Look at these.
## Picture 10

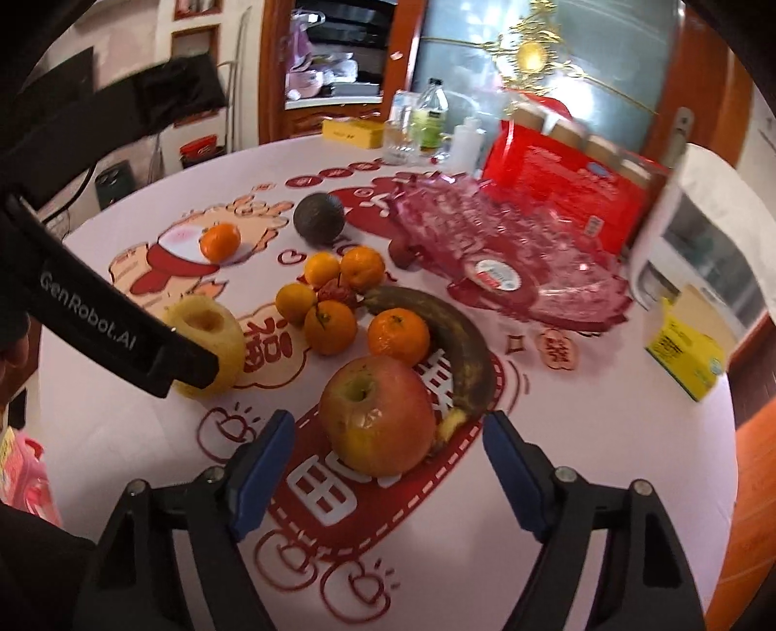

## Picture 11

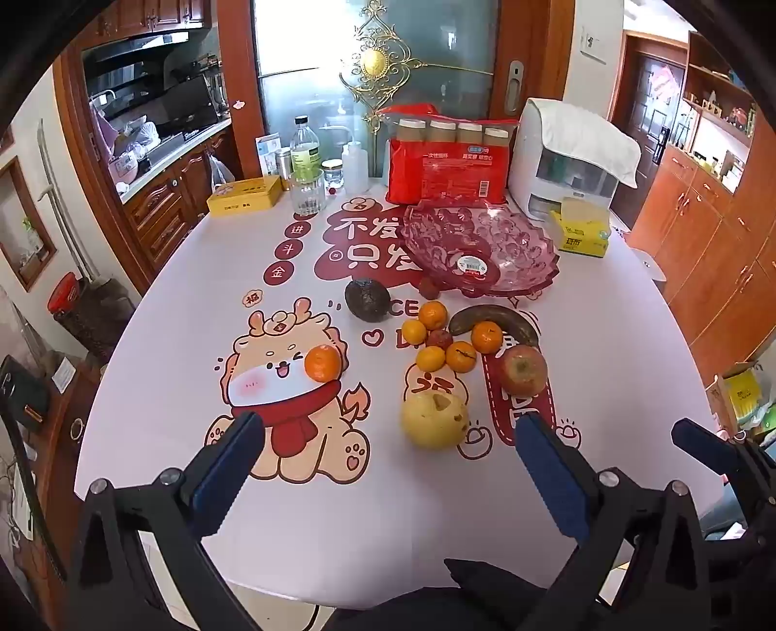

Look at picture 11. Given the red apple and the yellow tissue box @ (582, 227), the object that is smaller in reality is the red apple.
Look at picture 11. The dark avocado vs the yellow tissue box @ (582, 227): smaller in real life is the dark avocado.
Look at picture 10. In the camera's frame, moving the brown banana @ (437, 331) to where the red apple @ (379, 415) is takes 1.6 in left, 1.7 in down and 3.3 in back.
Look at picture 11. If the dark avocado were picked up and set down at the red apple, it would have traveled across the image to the right.
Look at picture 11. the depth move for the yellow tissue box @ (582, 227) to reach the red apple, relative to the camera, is closer
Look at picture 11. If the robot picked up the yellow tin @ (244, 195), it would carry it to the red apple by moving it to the right in the frame.
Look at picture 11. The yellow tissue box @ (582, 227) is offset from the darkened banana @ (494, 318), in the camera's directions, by 10.8 in right, 8.1 in up and 4.7 in forward.
